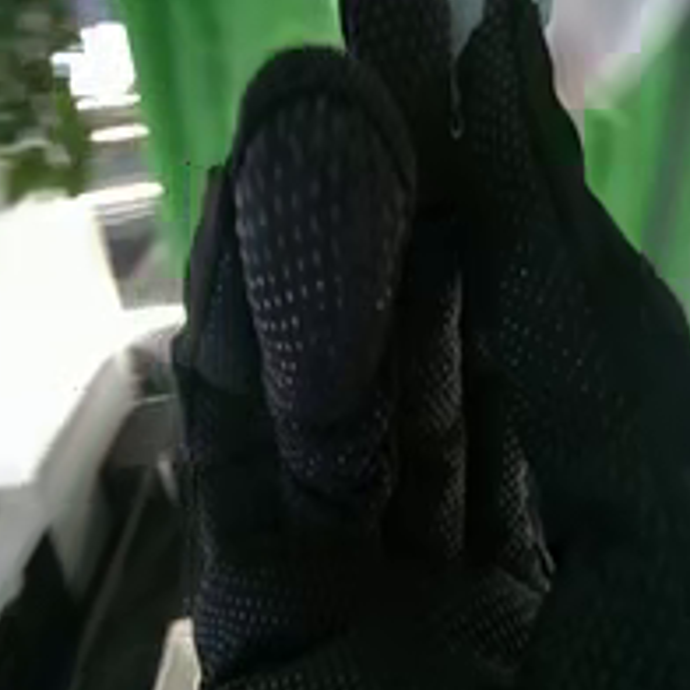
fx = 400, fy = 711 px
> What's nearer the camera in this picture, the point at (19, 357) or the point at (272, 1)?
point at (272, 1)
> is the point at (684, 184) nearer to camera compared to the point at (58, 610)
yes
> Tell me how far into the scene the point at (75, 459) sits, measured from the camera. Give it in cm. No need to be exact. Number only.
306
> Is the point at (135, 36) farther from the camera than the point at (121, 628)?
no
